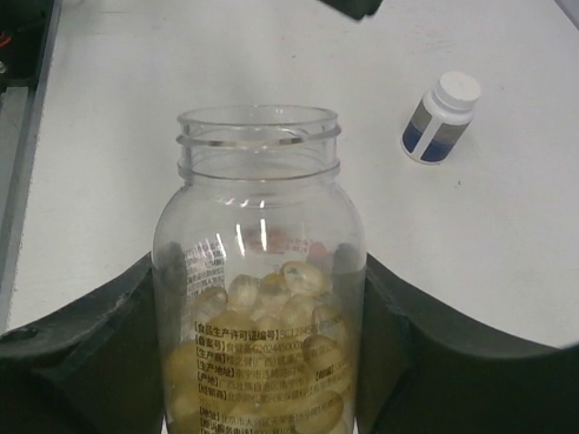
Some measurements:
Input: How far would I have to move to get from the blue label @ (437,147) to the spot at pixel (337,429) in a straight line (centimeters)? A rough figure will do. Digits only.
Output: 39
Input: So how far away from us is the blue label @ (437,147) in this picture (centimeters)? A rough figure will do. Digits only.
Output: 45
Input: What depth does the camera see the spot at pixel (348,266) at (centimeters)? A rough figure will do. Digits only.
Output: 10
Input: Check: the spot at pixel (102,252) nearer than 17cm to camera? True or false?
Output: false
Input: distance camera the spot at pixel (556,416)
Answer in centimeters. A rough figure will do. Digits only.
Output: 5
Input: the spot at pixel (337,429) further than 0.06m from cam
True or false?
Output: true
